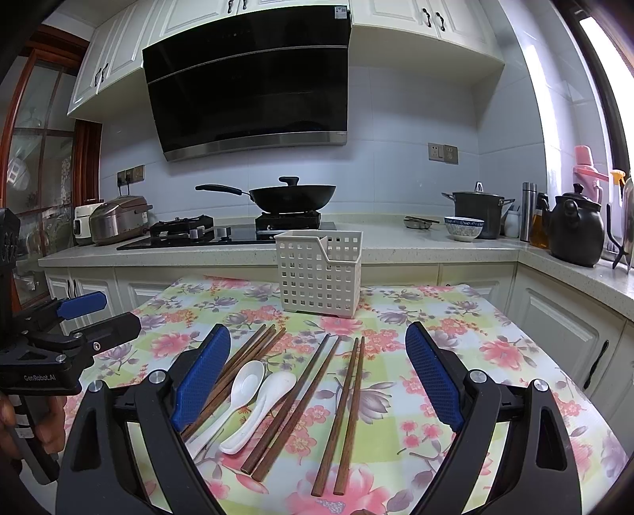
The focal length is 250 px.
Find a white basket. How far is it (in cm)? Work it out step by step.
Location: (317, 263)
Endpoints: (278, 272), (360, 274)
Apparent size = √((360 − 278)² + (274 − 272)²) = 82 px
Actual size ≈ 14.9 cm
Depth = focal length × actual size / apparent size = 250 × 14.9 / 82 = 45.4 cm
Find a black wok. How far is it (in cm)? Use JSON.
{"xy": [278, 199], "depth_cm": 74.5}
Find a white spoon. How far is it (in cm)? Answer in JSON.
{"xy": [278, 383], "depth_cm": 25.0}
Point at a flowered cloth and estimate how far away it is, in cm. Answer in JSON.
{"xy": [401, 442], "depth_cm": 17.6}
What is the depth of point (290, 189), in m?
0.710
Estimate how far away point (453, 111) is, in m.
0.973
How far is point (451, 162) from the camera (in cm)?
105.0
